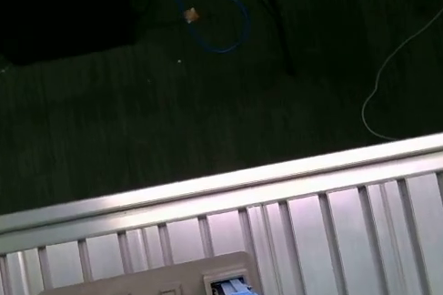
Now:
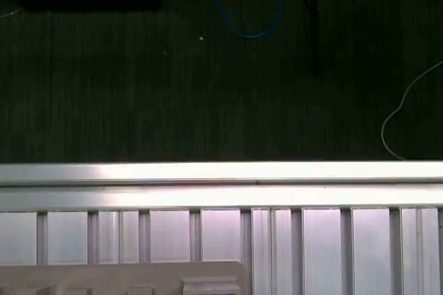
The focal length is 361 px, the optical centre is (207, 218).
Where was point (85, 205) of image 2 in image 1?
[113, 228]
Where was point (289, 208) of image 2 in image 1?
[277, 202]
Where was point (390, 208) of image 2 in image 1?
[358, 187]
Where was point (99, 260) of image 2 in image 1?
[133, 270]
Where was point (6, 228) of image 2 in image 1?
[55, 257]
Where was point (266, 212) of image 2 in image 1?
[258, 208]
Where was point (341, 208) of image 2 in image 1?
[318, 194]
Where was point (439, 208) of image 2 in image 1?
[398, 179]
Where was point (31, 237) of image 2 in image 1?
[76, 260]
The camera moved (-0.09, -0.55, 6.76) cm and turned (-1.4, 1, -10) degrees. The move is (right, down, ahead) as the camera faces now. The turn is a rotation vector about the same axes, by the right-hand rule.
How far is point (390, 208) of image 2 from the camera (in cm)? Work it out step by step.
Same point in image 1: (358, 187)
Lens distortion: small
With the camera's turn undone = (358, 187) rotated by (1.4, -1, 10) degrees = (355, 204)
Disparity in x = 355 - 390 = -35 px
Pixels from centre = 355 - 207 = 148 px
Depth = (focal length × move right - pixels from centre × move ahead) / disparity = (361 × (-0.09) - 148 × 6.76) / (-35) = (-32.49 - 1000.48) / (-35) = -1032.97 / (-35) = 29.5 cm
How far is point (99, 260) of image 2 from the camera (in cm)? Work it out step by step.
Same point in image 1: (133, 270)
Lens distortion: small
With the camera's turn undone = (133, 270) rotated by (1.4, -1, 10) degrees = (119, 247)
Disparity in x = 119 - 99 = 20 px
Pixels from centre = 119 - 207 = -88 px
Depth = (focal length × move right - pixels from centre × move ahead) / disparity = (361 × (-0.09) - (-88) × 6.76) / 20 = (-32.49 - (-594.88)) / 20 = 562.39 / 20 = 28.1 cm
